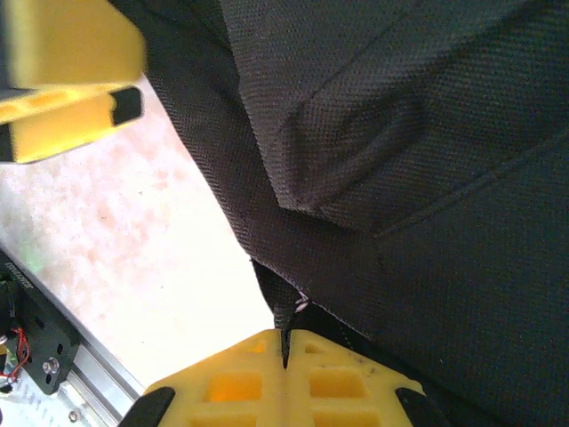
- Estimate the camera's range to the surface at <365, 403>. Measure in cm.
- about 6.0 centimetres
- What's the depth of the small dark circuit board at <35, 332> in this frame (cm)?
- about 32.3 centimetres
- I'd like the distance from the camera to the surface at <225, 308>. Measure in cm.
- about 24.2 centimetres
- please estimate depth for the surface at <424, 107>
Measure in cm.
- about 8.0 centimetres
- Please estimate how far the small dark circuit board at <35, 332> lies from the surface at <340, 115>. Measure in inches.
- about 14.6 inches
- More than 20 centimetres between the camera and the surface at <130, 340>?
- yes
